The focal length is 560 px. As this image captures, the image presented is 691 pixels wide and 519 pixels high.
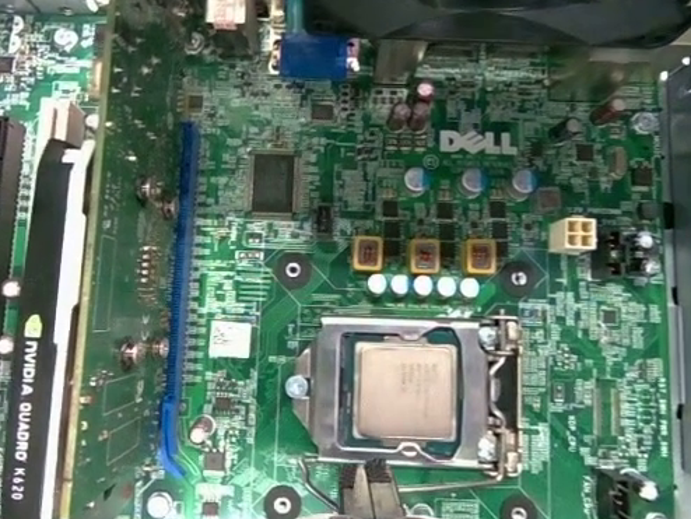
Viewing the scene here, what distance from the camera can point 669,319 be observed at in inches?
7.71

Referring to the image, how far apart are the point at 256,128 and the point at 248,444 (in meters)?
0.105

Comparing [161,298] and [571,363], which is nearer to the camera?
[161,298]

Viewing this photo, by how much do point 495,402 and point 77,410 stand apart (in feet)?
0.413

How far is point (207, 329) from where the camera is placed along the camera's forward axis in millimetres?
181

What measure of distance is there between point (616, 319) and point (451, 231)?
62 millimetres

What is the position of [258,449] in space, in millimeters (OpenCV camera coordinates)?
(-28, 61, 178)

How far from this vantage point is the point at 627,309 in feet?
0.619

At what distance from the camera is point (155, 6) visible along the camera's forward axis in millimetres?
142

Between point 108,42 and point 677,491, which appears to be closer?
point 108,42

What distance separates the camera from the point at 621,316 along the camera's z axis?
0.188m

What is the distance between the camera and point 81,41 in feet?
0.620

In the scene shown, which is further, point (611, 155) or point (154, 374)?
point (611, 155)

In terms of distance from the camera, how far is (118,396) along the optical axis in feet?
0.420

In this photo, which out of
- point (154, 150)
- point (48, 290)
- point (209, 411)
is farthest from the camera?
point (209, 411)

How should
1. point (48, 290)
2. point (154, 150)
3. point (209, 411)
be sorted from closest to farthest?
point (48, 290) → point (154, 150) → point (209, 411)

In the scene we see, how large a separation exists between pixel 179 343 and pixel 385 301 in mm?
68

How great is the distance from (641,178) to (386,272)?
9.3cm

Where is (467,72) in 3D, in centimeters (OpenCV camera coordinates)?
(4.3, -6.6, 19.5)

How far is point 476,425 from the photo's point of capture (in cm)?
17.9

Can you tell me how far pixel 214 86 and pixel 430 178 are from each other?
0.081 metres

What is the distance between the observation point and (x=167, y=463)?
16.1cm

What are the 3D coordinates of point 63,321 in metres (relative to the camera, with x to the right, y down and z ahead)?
(-0.058, 0.013, 0.110)
